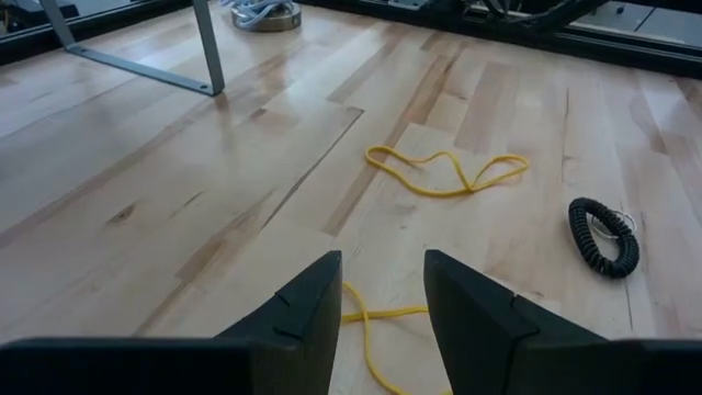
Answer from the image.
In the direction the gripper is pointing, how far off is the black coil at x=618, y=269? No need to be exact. About 8 centimeters.
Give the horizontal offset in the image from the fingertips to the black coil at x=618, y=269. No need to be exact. Right by 14 centimeters.
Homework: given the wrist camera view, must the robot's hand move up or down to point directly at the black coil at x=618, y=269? Down.
